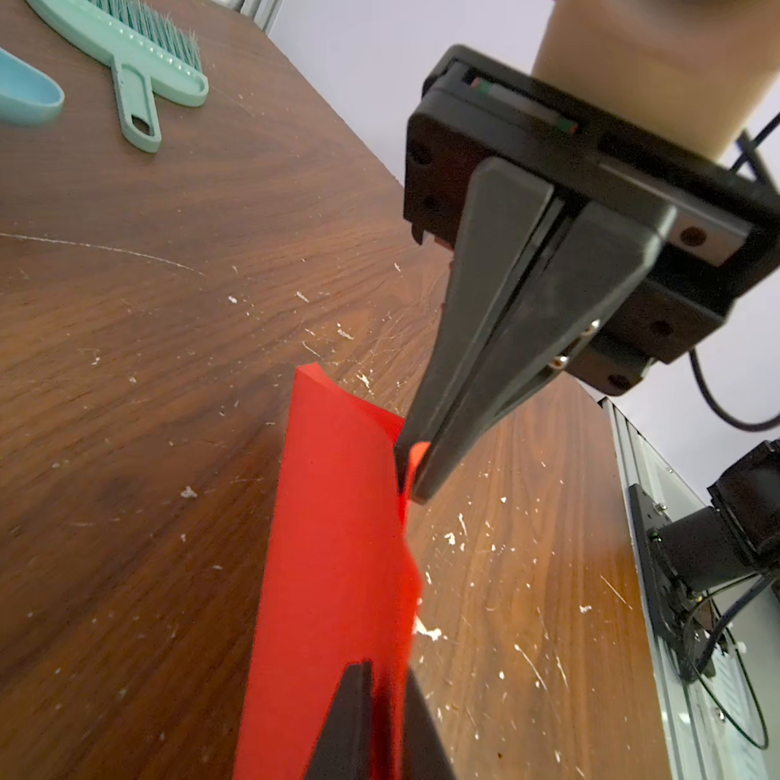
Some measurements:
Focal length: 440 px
Would pushing the green hand brush at column 118, row 30 toward the gripper mean moving it rightward in the camera's view?
yes
Seen from the wrist camera, if the green hand brush at column 118, row 30 were carried over to a box held by the gripper, which way would the green hand brush at column 118, row 30 move, left or right?
right
